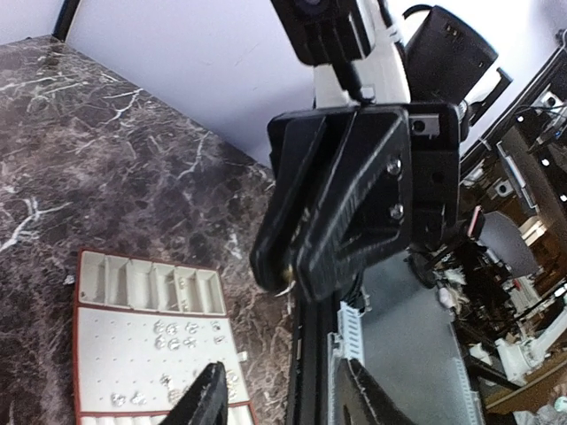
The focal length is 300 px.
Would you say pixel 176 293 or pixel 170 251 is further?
pixel 170 251

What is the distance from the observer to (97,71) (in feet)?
1.639

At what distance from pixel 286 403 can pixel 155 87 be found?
2.206ft

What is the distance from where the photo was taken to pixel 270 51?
568 millimetres

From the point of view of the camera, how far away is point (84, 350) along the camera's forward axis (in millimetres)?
188

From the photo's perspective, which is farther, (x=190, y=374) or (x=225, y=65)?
(x=225, y=65)

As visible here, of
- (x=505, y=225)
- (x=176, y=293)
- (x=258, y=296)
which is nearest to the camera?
(x=176, y=293)

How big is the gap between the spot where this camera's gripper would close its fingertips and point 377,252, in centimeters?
6.2

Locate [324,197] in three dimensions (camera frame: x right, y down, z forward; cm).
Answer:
(1.6, -0.5, 9.8)

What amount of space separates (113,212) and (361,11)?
326 millimetres

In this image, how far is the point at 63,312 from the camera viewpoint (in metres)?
0.213

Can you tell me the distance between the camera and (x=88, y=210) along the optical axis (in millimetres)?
301

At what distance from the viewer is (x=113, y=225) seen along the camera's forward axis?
312mm

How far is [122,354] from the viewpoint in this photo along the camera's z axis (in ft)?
0.676

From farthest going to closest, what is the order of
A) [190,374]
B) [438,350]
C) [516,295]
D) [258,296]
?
[516,295], [438,350], [258,296], [190,374]

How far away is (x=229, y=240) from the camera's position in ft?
1.366

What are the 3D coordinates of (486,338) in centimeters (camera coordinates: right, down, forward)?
(62.6, 37.0, 70.0)

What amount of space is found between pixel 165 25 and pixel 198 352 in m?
0.639

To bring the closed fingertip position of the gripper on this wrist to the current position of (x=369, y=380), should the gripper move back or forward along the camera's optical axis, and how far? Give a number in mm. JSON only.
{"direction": "back", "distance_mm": 18}

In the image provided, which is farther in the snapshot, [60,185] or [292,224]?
[60,185]

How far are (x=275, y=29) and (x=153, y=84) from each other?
0.305 meters

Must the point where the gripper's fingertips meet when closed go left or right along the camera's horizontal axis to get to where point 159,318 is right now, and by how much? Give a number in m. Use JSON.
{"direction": "left", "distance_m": 0.108}

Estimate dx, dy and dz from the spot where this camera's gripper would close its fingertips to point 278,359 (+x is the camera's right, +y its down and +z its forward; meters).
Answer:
(0.001, 0.113, 0.230)

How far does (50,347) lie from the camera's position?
0.185 metres

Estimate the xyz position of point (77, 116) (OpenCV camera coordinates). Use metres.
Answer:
(-0.305, -0.150, 0.384)

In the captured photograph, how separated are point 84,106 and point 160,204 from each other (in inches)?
9.06

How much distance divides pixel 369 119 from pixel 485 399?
782mm
